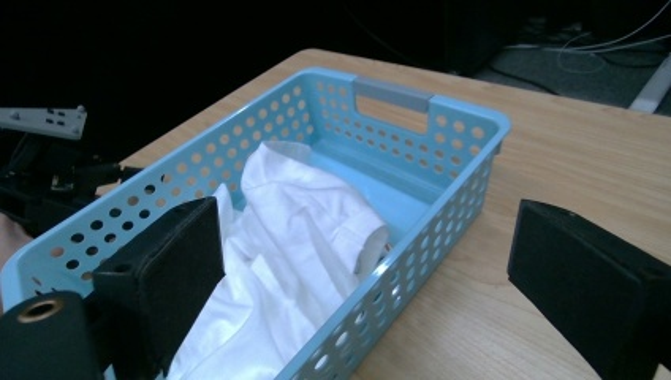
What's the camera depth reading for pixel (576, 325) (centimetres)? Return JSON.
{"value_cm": 7.3}
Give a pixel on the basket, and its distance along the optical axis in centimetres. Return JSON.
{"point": [443, 119], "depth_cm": 26.0}
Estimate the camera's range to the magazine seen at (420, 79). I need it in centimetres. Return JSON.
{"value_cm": null}
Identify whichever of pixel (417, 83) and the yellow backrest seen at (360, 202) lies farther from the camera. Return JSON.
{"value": null}
